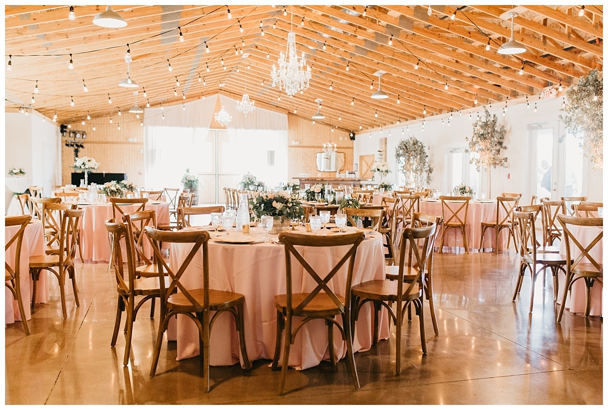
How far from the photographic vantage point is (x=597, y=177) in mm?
9914

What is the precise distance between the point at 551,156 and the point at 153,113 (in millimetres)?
13613

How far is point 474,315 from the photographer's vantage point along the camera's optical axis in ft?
14.9

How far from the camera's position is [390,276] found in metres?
3.96

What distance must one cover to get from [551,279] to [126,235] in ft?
16.4

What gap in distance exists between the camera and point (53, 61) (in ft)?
32.7

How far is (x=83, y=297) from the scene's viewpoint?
5.10 metres

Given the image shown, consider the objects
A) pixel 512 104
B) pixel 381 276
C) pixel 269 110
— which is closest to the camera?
pixel 381 276

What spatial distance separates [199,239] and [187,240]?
71 mm

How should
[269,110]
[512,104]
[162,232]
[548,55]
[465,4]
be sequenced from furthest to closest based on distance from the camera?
[269,110] → [512,104] → [548,55] → [465,4] → [162,232]

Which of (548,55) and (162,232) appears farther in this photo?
(548,55)

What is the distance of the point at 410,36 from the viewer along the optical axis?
988 centimetres

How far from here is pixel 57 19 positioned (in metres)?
7.51

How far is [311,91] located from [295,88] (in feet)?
26.9

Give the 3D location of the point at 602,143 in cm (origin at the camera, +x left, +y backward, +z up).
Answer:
(-498, -853, 102)

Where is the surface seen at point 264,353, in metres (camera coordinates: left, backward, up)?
(0.26, -3.39, -0.99)

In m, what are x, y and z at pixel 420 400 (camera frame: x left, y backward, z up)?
(-0.65, -2.85, -1.09)

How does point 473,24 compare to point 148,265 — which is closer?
point 148,265

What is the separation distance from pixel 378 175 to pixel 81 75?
11.3 m

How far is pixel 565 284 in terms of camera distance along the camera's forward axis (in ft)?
15.0

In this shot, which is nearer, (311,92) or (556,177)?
(556,177)

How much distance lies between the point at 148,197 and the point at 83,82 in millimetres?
4310

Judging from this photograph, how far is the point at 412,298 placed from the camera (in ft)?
11.2
